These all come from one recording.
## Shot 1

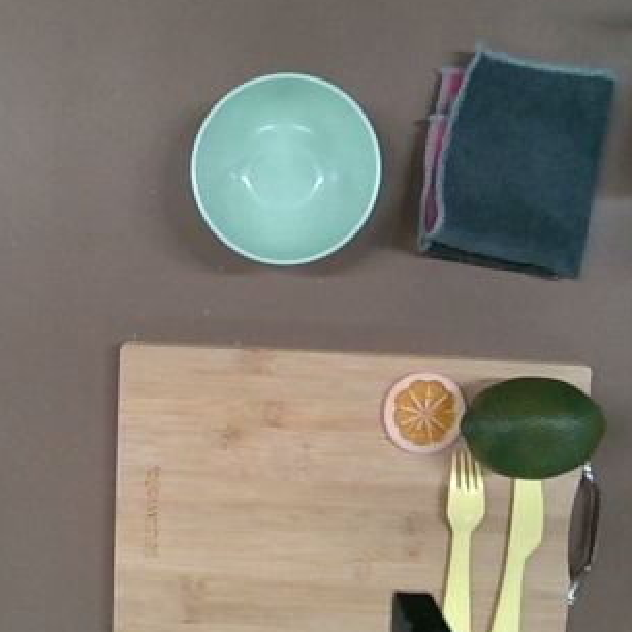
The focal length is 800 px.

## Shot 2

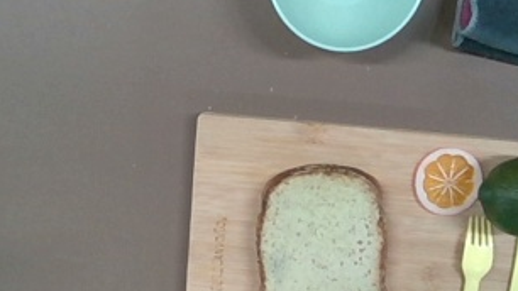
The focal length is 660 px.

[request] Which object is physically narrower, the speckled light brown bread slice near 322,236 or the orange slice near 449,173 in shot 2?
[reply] The orange slice.
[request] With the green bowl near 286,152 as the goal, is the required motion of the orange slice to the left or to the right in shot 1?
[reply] Left.
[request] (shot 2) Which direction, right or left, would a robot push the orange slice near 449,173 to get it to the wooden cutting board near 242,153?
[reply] Left.
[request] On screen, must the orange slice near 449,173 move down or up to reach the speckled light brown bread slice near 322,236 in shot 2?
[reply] Down.
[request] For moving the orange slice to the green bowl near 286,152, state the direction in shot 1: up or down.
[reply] Up.
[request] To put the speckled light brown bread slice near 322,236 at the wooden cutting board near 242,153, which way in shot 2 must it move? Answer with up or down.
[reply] Up.
